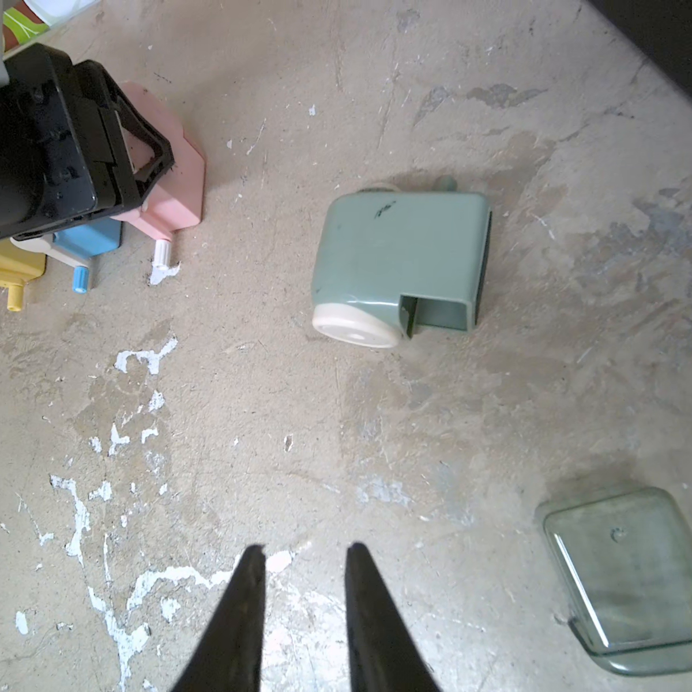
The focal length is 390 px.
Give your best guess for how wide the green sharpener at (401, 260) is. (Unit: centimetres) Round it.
Best guess: 8 cm.
